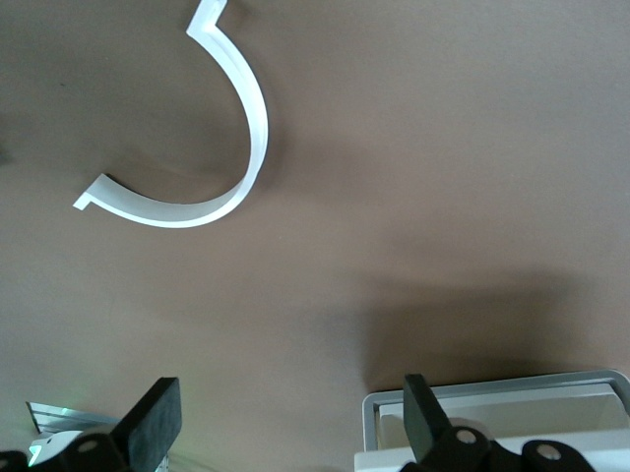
For point [259, 382] and the white curved strip at pixel [258, 128], how much farther from the camera is the first in centimeters?
20.5cm
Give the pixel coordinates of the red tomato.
no red tomato visible
